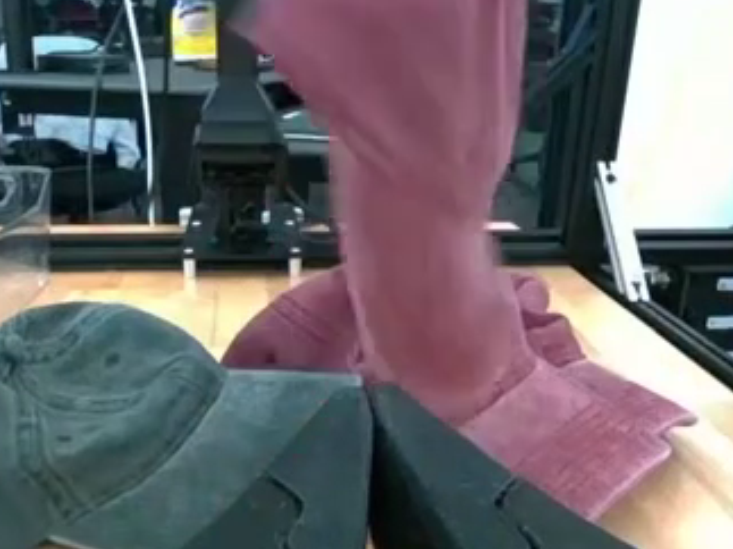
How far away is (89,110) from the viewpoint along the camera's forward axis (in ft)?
3.991

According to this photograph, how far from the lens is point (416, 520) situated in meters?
0.074

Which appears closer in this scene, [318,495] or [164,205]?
[318,495]

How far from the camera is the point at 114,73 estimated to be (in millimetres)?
1232

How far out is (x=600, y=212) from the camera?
2.522 feet

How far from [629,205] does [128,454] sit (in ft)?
2.058

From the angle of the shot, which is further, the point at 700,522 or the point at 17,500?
the point at 700,522

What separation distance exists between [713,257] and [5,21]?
1198mm

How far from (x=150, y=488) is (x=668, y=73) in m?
0.670

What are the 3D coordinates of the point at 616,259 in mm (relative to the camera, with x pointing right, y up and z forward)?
(238, 14, 734)

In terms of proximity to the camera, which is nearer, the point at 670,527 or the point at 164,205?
the point at 670,527

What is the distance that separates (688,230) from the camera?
0.849m

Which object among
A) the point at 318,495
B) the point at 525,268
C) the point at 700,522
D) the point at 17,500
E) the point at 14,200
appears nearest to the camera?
the point at 318,495

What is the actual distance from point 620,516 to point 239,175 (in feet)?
1.558

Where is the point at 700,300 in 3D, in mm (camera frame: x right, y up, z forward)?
(355, -29, 823)

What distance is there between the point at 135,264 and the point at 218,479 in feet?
1.446

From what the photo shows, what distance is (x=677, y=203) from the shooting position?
33.06 inches

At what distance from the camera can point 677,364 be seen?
1.901 feet

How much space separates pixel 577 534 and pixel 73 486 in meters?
0.345

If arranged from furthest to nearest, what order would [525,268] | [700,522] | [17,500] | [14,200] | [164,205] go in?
[164,205] > [525,268] > [14,200] > [700,522] > [17,500]

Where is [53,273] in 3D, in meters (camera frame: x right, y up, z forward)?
(-0.316, 0.001, 0.712)

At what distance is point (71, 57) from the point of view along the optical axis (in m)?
1.303

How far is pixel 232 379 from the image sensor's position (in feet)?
1.302
